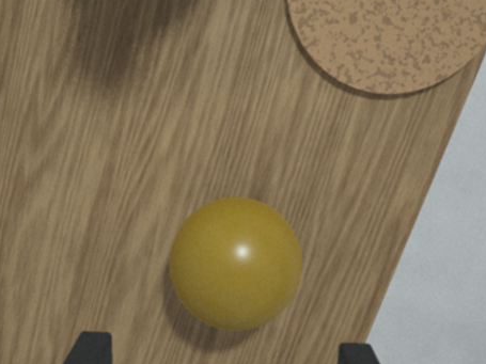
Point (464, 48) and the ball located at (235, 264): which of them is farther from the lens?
Point (464, 48).

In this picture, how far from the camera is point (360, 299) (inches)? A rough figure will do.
10 in.

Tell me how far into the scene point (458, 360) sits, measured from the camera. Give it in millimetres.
256 mm.

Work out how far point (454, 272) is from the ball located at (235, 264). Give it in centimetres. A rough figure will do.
13 cm.

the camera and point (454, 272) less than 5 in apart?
No.

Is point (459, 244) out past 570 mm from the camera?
No.

